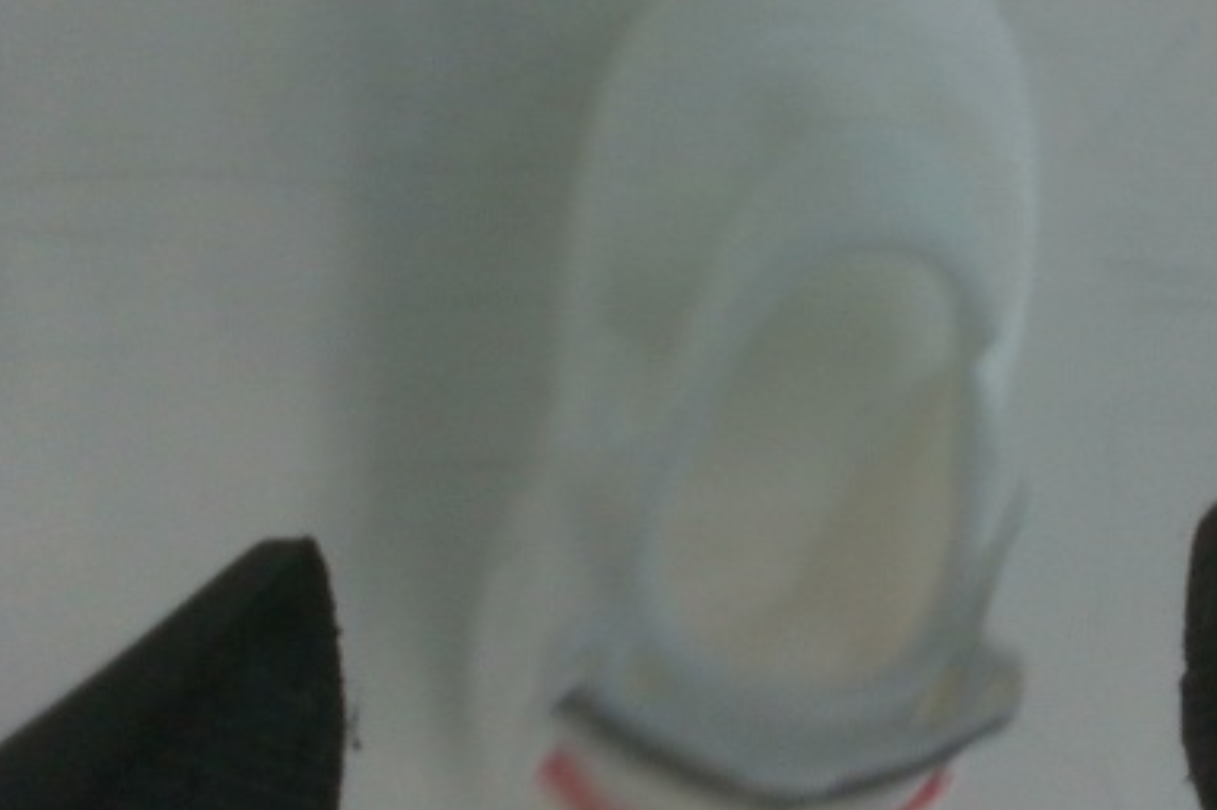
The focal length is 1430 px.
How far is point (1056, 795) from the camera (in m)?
0.182
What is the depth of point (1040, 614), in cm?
17.1
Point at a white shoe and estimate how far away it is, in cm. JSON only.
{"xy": [738, 668], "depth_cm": 14.7}
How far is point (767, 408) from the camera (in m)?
0.149
